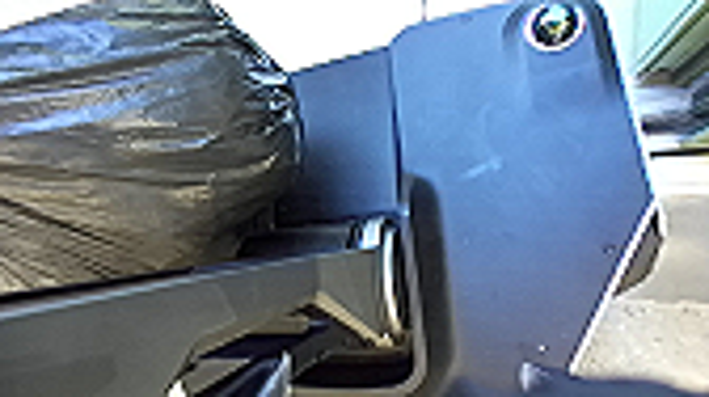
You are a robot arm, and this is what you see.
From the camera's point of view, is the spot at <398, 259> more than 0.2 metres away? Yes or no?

yes

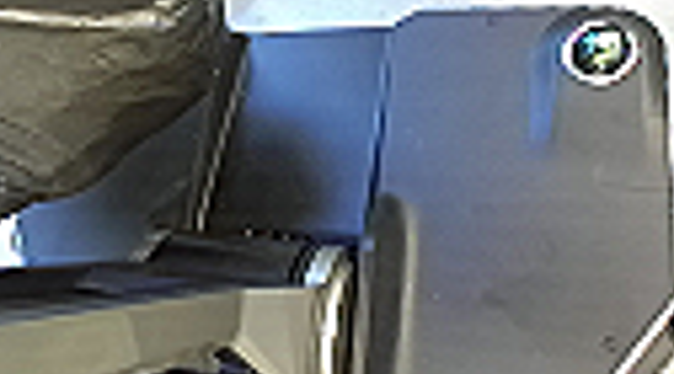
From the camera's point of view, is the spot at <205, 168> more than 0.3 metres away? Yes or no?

yes

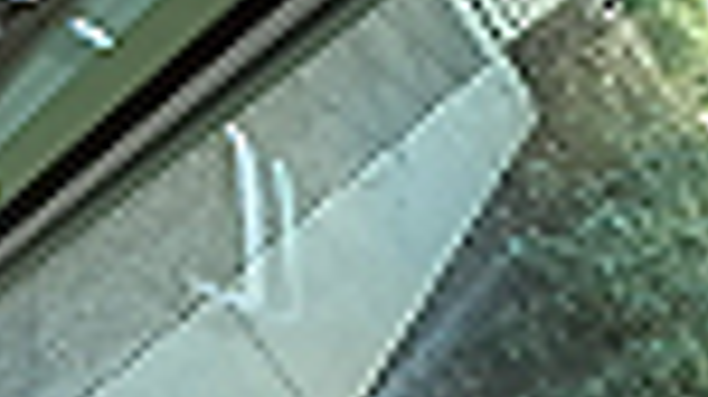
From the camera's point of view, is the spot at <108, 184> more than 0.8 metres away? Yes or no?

no

